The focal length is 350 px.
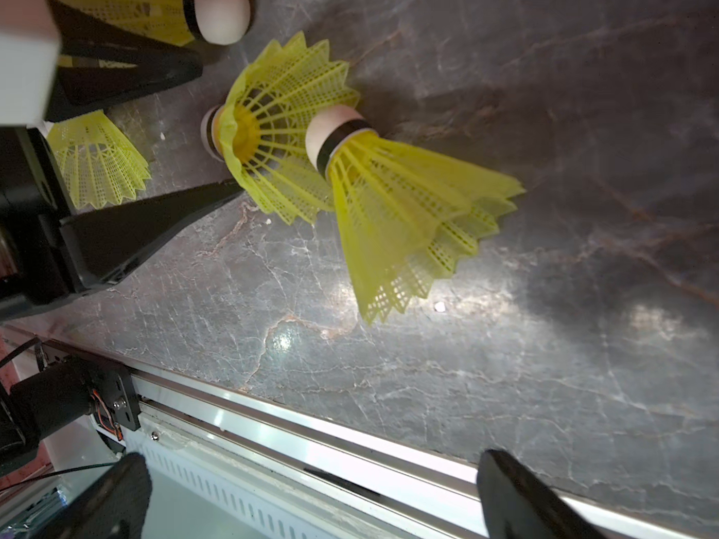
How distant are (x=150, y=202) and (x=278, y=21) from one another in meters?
0.10

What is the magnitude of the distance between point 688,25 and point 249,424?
286mm

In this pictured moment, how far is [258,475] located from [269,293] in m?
0.15

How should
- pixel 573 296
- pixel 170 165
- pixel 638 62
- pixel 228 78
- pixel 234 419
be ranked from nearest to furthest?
pixel 638 62 → pixel 573 296 → pixel 228 78 → pixel 170 165 → pixel 234 419

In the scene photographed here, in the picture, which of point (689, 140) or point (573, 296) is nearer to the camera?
point (689, 140)

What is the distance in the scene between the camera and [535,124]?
0.13 metres

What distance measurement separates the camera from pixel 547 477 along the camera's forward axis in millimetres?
166

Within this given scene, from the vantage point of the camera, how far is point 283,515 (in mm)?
263

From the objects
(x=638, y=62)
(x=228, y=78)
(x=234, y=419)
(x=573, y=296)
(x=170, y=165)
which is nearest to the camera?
(x=638, y=62)

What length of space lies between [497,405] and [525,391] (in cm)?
1.4

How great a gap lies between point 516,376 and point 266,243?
0.461 ft

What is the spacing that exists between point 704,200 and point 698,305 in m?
0.03

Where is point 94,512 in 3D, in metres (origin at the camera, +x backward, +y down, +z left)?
(-0.065, 0.048, 0.057)

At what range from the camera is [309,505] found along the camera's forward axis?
0.802 feet

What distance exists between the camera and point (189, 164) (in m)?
0.21

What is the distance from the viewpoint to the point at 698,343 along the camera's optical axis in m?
0.13

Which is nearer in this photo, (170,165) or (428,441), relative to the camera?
(428,441)

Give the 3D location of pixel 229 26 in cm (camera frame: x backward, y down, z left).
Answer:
(-15.1, -10.2, 5.9)

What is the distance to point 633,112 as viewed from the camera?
121 mm

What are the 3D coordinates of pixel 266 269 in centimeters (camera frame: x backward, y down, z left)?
(-20.4, 0.0, 5.8)

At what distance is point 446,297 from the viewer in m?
0.16

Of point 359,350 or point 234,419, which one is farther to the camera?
point 234,419

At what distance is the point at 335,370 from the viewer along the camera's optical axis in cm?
20.3
